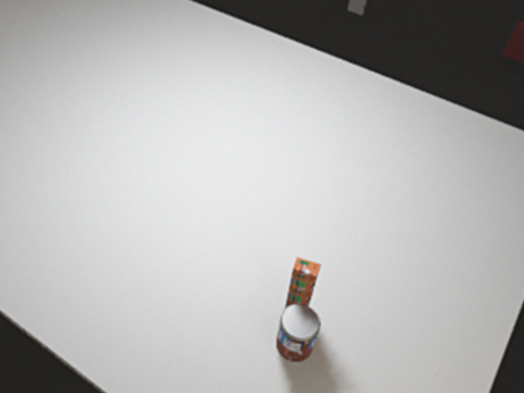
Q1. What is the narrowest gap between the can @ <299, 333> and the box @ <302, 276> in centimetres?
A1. 2.0

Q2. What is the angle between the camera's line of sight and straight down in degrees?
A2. 40

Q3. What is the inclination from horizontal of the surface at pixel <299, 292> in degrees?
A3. 90

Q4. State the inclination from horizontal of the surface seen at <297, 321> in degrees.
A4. 0

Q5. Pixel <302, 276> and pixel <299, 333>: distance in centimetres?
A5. 10.0

